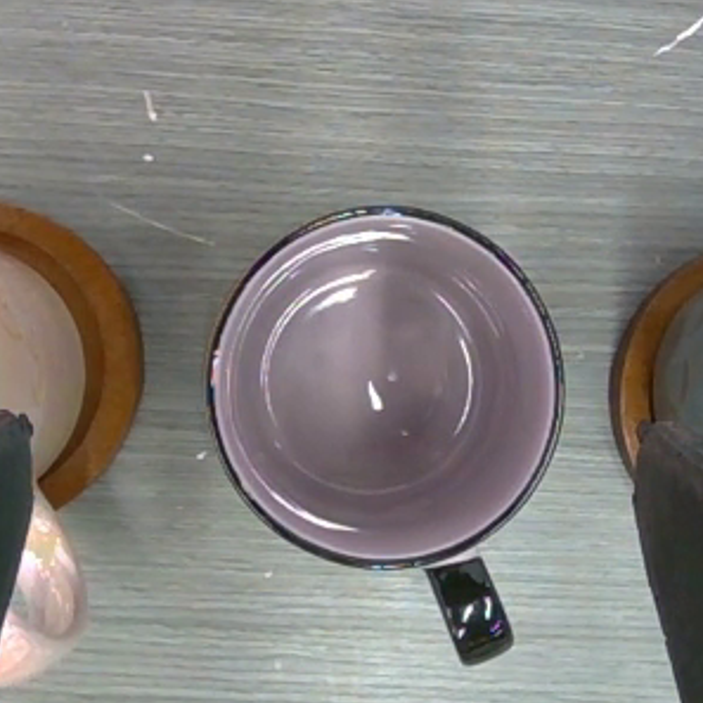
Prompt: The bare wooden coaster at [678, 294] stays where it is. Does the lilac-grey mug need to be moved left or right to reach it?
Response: right

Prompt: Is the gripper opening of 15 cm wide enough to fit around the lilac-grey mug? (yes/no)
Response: Yes

